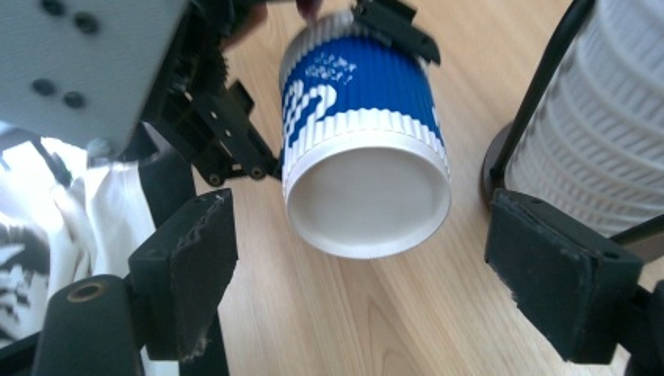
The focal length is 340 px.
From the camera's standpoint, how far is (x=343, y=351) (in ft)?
0.682

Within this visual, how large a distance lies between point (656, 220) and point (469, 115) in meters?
0.137

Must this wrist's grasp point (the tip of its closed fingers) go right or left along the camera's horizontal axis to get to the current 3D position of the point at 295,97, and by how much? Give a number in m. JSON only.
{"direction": "left", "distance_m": 0.023}

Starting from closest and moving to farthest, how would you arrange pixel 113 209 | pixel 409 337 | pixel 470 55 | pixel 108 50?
pixel 108 50
pixel 409 337
pixel 470 55
pixel 113 209

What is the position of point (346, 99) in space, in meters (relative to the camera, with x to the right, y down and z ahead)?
(0.005, -0.030, 0.116)

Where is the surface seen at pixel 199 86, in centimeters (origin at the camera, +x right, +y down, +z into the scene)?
(-5.6, -4.2, 14.3)

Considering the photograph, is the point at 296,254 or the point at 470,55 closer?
the point at 296,254

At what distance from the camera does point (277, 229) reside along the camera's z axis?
9.79 inches

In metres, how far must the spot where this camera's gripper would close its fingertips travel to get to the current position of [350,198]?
0.012

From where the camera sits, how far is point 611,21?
0.101 meters

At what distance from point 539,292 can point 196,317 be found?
7.5 centimetres

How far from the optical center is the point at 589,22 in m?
0.114

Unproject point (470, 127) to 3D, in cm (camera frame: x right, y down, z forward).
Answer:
(10.0, -4.3, 24.4)

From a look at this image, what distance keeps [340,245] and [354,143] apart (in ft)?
0.159

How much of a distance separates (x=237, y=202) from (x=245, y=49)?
15.9 centimetres

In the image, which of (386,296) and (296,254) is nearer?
(386,296)

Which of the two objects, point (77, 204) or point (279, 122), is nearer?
point (279, 122)

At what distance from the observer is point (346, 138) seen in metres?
0.107

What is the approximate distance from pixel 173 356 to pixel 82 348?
20 mm

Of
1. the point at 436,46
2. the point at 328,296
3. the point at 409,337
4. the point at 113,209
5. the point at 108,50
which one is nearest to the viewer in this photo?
the point at 108,50

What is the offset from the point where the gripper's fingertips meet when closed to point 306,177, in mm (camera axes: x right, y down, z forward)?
(-17, -10, 4)

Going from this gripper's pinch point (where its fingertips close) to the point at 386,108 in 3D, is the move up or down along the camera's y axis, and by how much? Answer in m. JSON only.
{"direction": "up", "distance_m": 0.032}

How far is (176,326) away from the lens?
0.214ft

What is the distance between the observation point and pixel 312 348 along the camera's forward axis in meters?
0.213

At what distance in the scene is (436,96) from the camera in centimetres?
26.1

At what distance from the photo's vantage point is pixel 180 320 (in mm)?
66

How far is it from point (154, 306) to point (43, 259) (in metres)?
0.329
